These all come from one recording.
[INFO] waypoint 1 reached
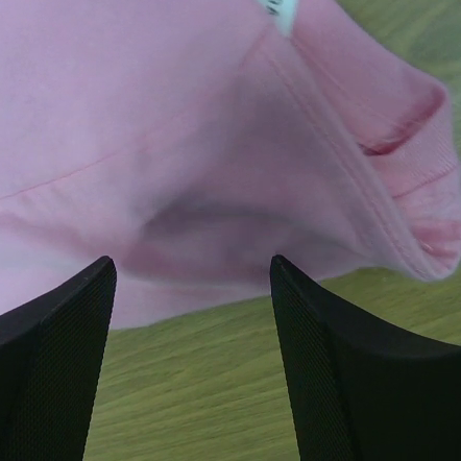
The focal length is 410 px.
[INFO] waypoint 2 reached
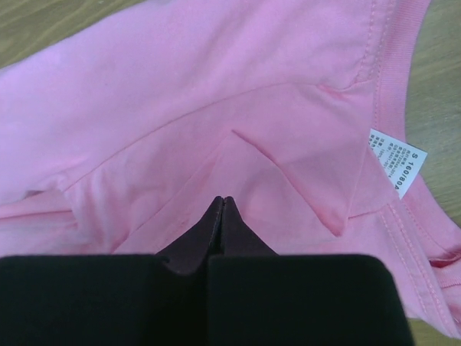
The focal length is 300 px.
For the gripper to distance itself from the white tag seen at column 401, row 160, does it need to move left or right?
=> left
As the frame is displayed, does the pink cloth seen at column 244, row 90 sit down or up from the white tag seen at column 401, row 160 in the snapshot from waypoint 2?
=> up
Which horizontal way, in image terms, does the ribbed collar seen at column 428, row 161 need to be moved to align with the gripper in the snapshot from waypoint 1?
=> left
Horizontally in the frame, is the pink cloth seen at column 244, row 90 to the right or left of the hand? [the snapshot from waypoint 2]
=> right
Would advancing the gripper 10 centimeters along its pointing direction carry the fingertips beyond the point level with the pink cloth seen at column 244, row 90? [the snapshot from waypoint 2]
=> yes
